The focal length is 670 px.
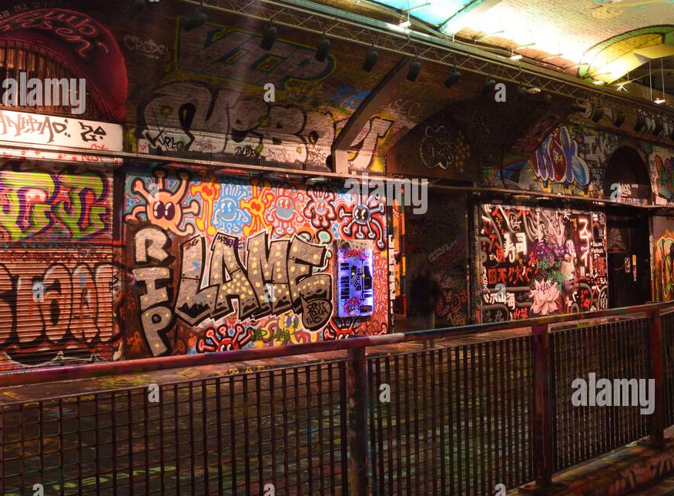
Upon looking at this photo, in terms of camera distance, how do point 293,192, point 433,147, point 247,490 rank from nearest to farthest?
point 247,490
point 293,192
point 433,147

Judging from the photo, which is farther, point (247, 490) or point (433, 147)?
point (433, 147)

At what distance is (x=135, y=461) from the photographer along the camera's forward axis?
314cm

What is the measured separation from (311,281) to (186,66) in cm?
478

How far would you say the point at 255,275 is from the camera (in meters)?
12.7

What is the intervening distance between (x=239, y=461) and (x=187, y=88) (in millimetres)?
7276

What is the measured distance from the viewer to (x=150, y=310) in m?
11.4

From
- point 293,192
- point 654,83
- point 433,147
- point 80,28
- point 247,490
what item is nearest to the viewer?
point 247,490

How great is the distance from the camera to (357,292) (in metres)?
14.3

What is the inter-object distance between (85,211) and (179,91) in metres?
2.58

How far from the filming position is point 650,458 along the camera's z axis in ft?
16.3

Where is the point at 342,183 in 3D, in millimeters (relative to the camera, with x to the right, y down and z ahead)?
(125, -1361, 14075)

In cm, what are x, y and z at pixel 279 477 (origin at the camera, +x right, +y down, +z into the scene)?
(-40, 166, 492)

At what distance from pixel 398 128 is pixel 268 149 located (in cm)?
326

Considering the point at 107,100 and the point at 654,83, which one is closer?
the point at 107,100

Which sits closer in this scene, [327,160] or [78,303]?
[78,303]

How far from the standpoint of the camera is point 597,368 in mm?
4931

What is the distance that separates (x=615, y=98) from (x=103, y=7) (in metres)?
11.9

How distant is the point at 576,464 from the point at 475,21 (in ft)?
34.8

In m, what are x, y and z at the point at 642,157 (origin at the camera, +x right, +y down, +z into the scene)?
(9.81, -2.90, 20.68)

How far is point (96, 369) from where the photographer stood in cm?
270

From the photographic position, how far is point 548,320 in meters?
4.44

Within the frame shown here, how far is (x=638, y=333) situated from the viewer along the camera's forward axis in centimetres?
531
